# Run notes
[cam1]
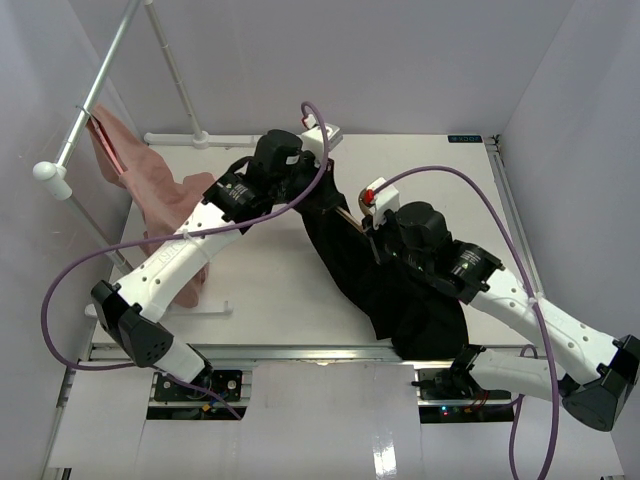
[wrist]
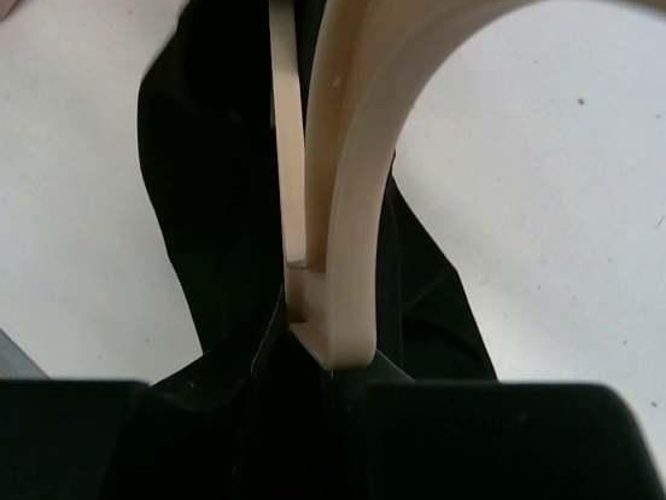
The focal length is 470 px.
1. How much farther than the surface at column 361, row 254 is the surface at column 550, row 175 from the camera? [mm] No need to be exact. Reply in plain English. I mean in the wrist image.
324 mm more distance.
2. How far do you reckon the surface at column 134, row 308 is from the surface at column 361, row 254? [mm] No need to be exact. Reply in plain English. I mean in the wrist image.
I get 330 mm.
